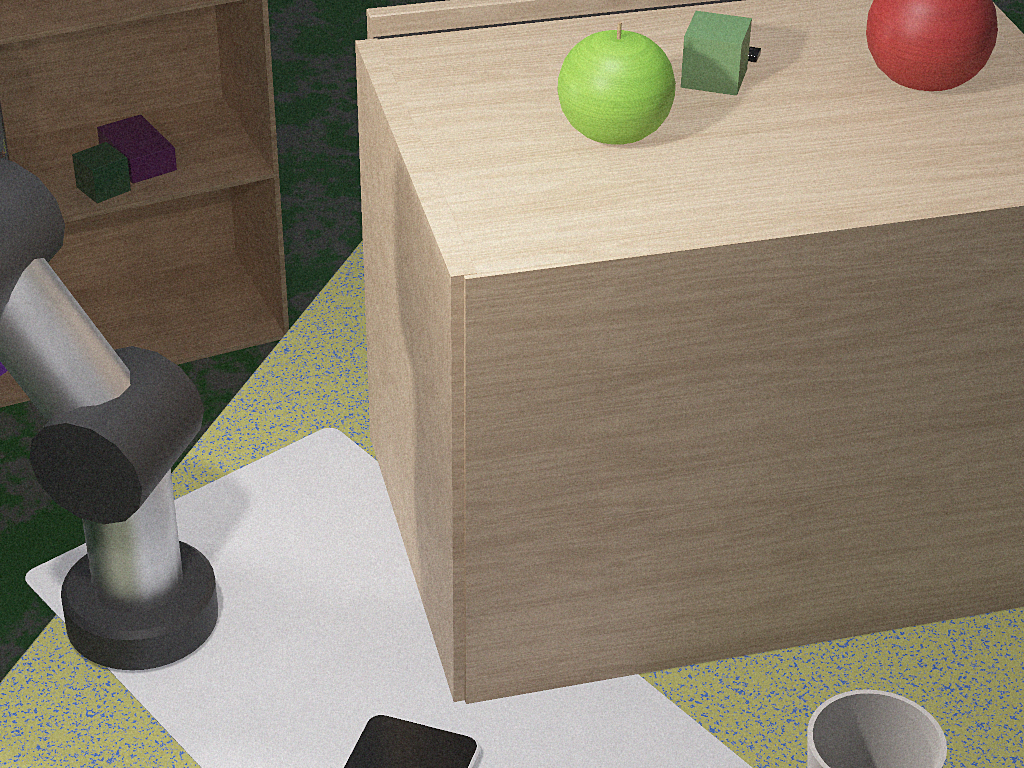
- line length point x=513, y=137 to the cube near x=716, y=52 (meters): 0.14
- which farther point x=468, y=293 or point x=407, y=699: point x=407, y=699
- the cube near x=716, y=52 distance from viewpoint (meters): 1.25
